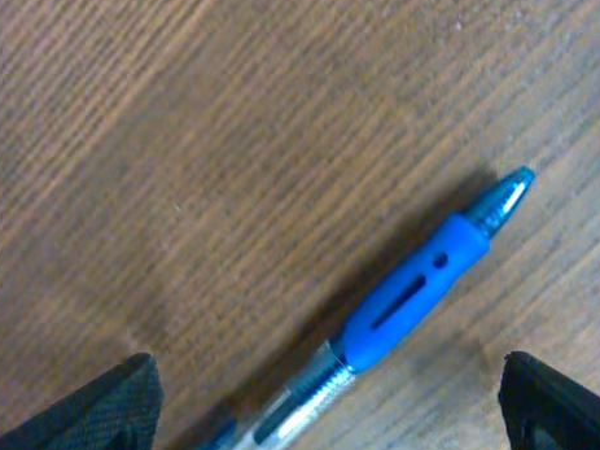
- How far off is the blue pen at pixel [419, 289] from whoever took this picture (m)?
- Its depth is about 0.088 m.
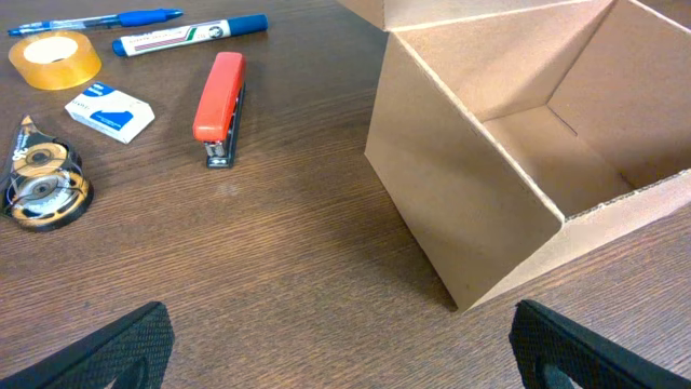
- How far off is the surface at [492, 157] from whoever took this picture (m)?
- Its depth is about 0.144 m.
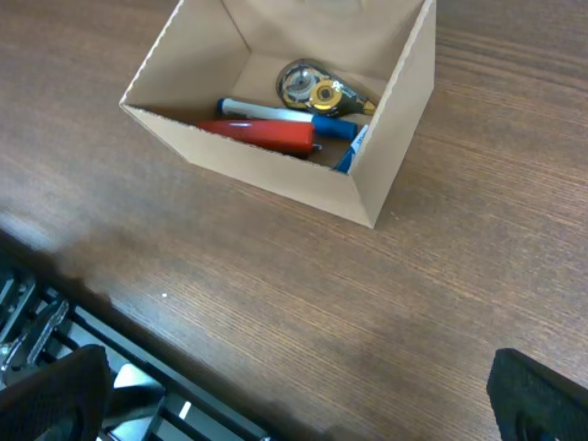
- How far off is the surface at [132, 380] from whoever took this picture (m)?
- Its depth is about 0.308 m.
